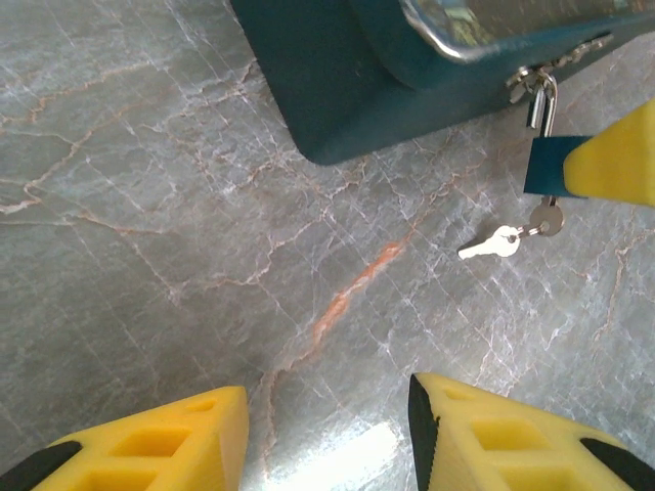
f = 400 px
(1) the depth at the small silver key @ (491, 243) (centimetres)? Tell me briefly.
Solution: It's about 18.0 centimeters away.
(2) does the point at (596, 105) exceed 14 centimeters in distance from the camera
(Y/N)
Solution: Y
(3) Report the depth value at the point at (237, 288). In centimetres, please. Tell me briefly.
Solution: I'd estimate 13.4 centimeters.
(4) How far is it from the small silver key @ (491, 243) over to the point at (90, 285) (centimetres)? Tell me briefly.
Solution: Somewhere around 15.7 centimeters.
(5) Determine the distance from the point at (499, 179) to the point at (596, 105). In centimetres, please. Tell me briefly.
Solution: Just about 11.6 centimeters.
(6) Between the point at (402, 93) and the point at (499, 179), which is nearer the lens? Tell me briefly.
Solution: Going with the point at (402, 93).
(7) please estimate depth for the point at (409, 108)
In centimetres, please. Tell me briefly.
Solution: Looks like 12.1 centimeters.
